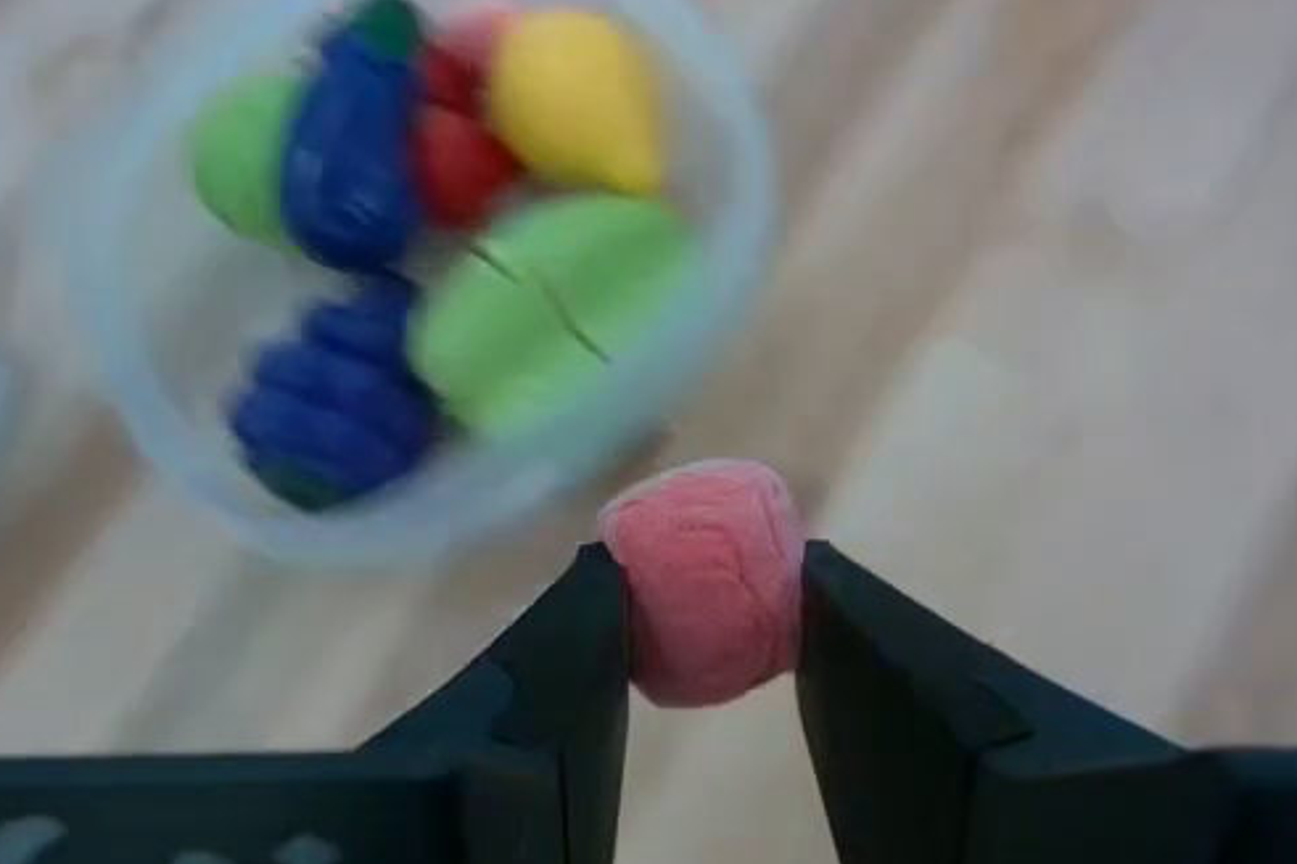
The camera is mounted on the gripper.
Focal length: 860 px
Is the width of the red strawberry at column 468, row 170 above 6 centimeters? Answer yes or no.
no
what depth is the pink toy ball at column 703, row 532 at
9.9 centimeters
